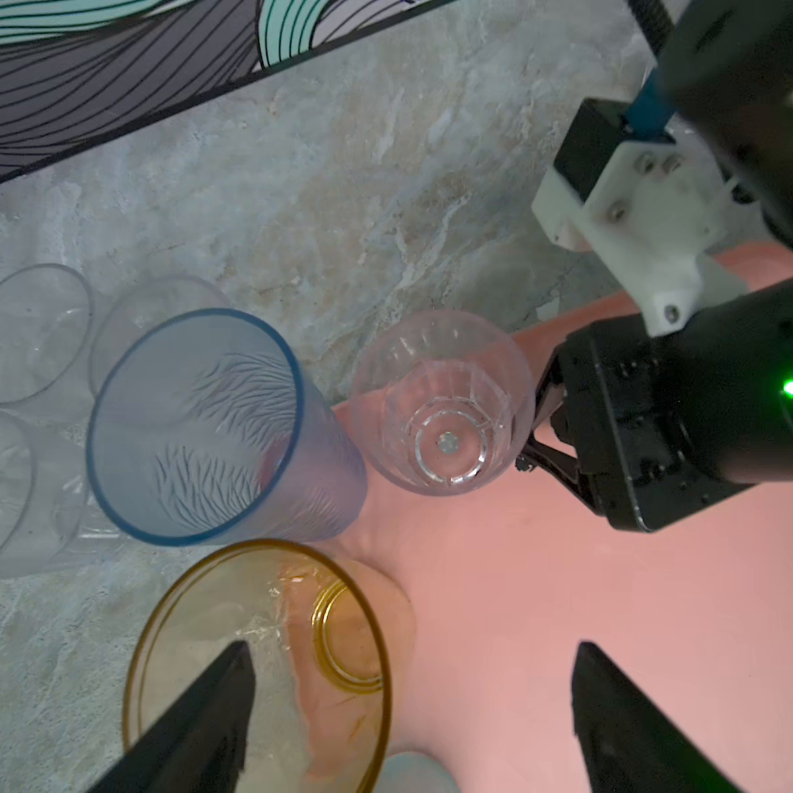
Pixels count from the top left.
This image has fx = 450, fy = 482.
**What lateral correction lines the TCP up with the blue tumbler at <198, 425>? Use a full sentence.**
To be in line with the blue tumbler at <198, 425>, the fingertips should slide 10.0 centimetres to the left.

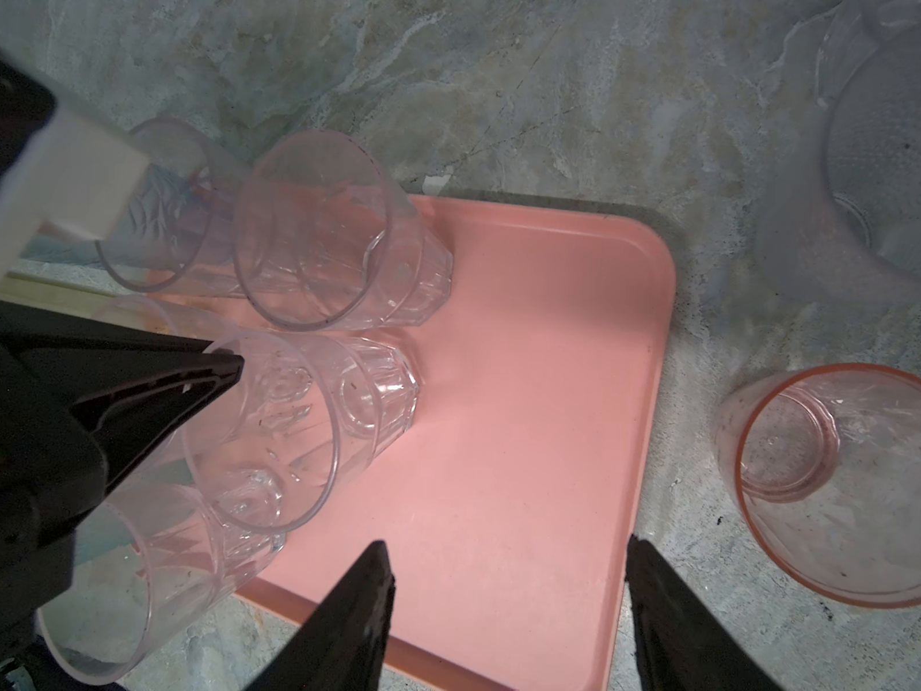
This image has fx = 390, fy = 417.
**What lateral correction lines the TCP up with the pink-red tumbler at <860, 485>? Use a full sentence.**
To be in line with the pink-red tumbler at <860, 485>, the fingertips should slide 16.5 centimetres to the right.

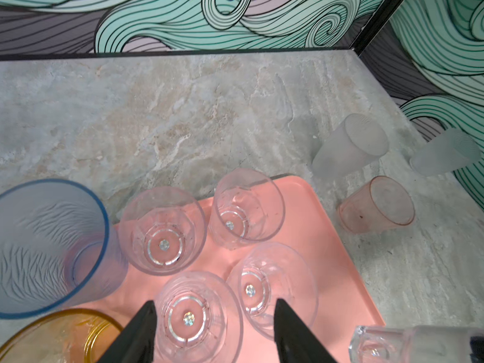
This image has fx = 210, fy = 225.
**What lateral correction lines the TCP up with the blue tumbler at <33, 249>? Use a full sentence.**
To be in line with the blue tumbler at <33, 249>, the fingertips should slide 15.8 centimetres to the left.

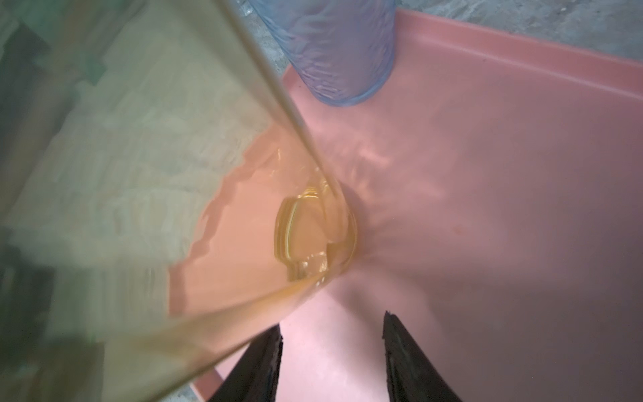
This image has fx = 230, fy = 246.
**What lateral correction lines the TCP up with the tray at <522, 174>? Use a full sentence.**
To be in line with the tray at <522, 174>, the fingertips should slide 10.7 centimetres to the right.

